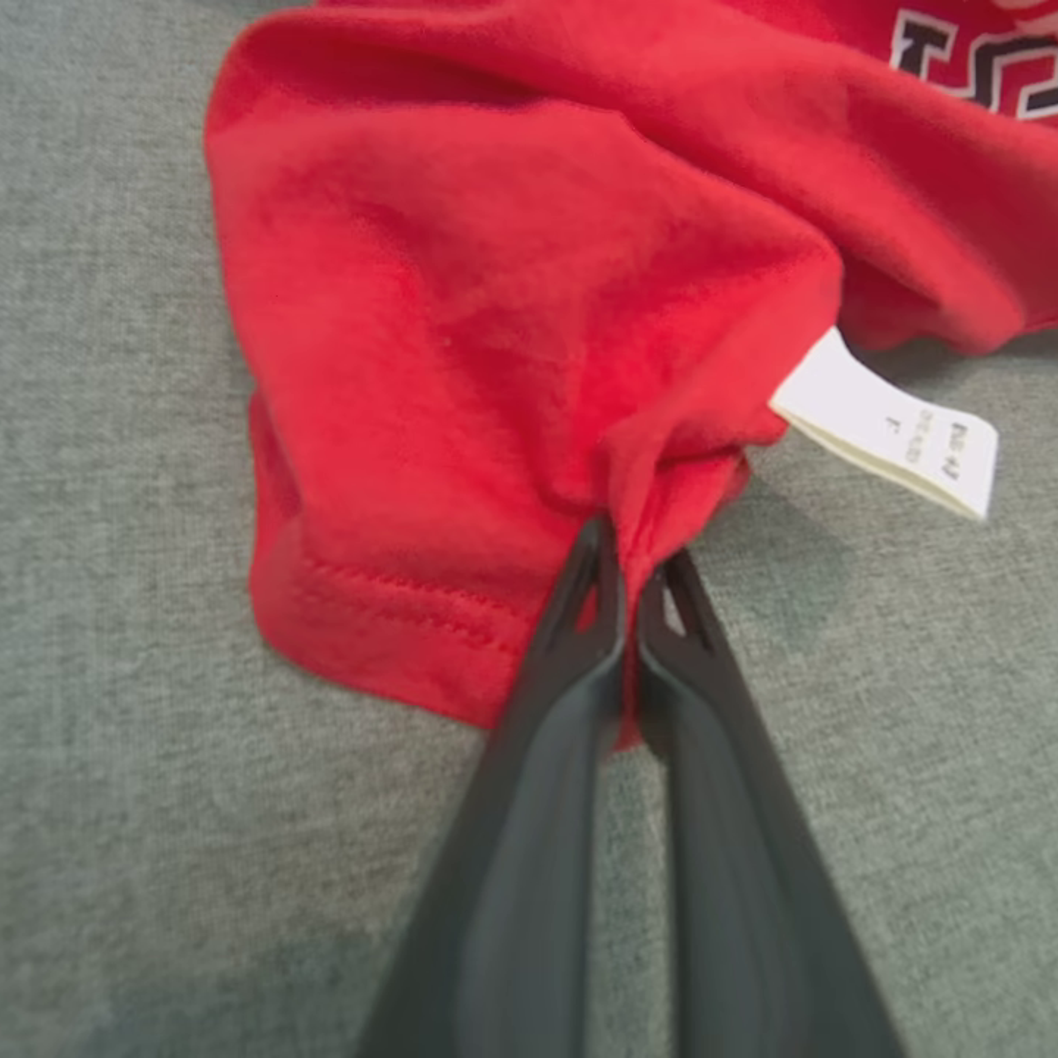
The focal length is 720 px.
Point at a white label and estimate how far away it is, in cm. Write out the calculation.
Location: (917, 443)
Edge pixels: (796, 368), (990, 485)
Size in pixels = sqrt((990 - 796)^2 + (485 - 368)^2) = 227 px
Real size ≈ 3.0 cm
Depth = focal length * real size / size in pixels = 720 * 3.0 / 227 = 9.5 cm
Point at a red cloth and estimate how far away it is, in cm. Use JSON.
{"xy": [570, 200], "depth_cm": 9.7}
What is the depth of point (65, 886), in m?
0.076
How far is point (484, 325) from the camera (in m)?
0.098
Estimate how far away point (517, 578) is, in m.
0.097
